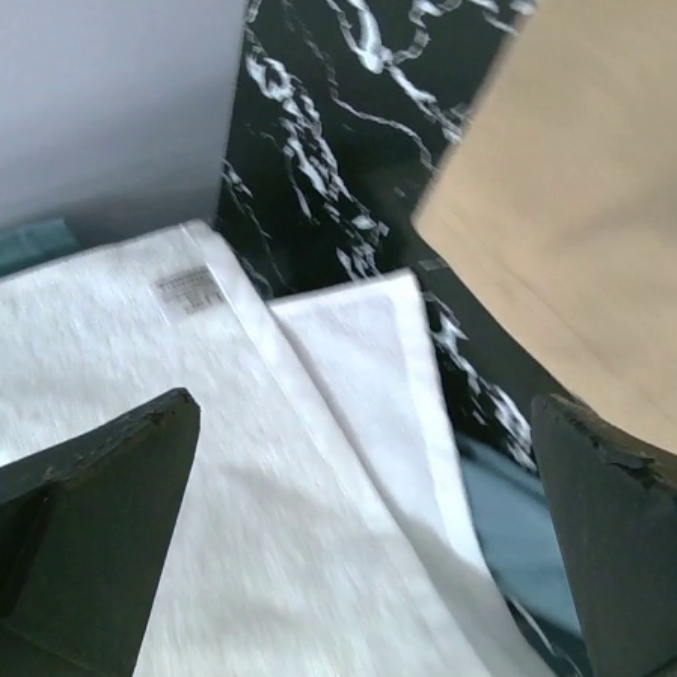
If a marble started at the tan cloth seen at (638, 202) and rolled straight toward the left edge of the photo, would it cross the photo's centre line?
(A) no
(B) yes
B
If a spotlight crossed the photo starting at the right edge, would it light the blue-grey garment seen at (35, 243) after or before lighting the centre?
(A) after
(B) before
A
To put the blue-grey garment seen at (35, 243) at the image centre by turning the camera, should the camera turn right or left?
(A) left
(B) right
A
